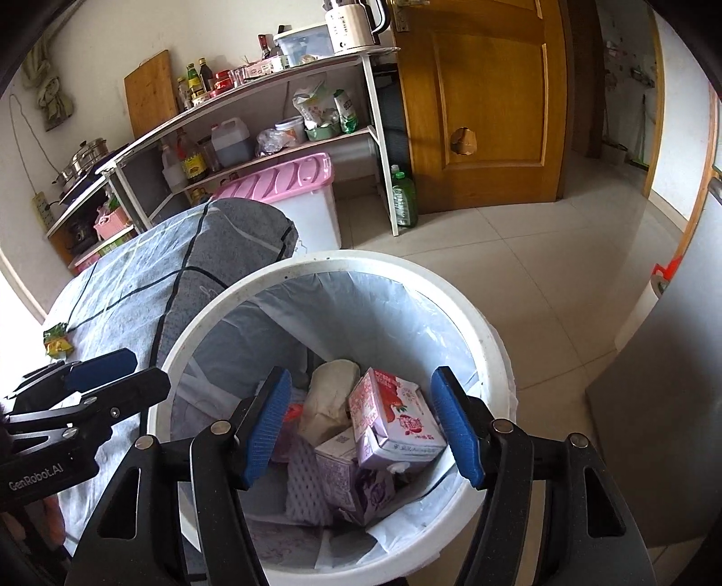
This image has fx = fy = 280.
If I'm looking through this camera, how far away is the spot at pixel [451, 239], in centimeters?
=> 102.9 centimeters
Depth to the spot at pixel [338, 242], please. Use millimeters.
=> 1046 millimeters
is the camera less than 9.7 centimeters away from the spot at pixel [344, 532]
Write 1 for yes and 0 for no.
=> 0
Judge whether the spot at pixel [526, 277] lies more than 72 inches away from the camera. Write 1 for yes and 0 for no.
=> 0
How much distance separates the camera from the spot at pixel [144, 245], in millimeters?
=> 368 millimeters
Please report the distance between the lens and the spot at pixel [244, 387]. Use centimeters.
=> 25.1 centimeters
